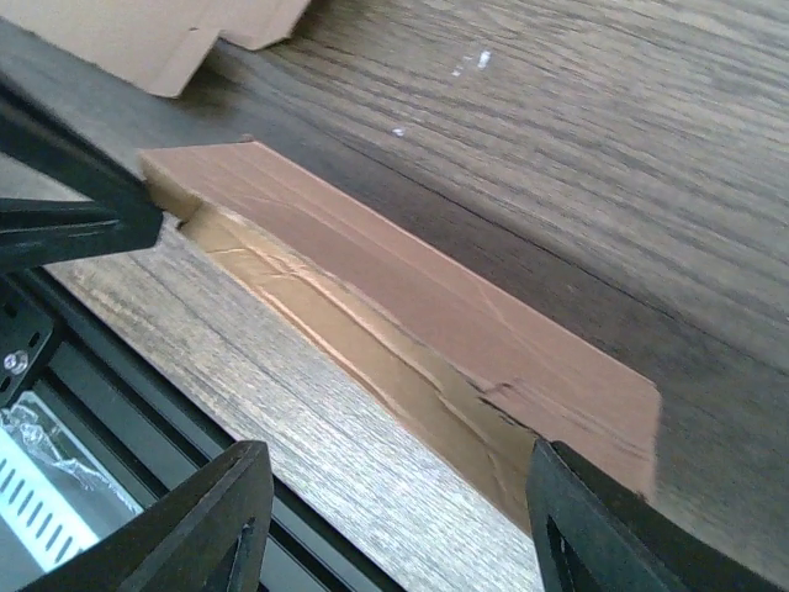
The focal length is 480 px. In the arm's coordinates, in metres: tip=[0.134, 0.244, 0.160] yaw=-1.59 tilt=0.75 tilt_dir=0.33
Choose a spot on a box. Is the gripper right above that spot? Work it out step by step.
Box: pixel (481, 375)
Where the gripper would land: (451, 454)
Error right in the image ≈ 0.014 m
Error up in the image ≈ 0.020 m
Image right, in the arm's axes = (cos(yaw), sin(yaw)) = (cos(-1.59), sin(-1.59)) = (-0.019, -1.000)
Image up, in the arm's axes = (-sin(yaw), cos(yaw)) = (1.000, -0.019)
Move = error right * image right + error up * image up = 0.014 * (-0.019, -1.000) + 0.020 * (1.000, -0.019) = (0.020, -0.014) m
Target = tip + move = (0.134, 0.244) + (0.020, -0.014) = (0.154, 0.230) m
Length of the move = sqrt(0.020^2 + (-0.014)^2) = 0.024 m
Lined up (within 0.02 m)? 0.024 >= 0.02, so no
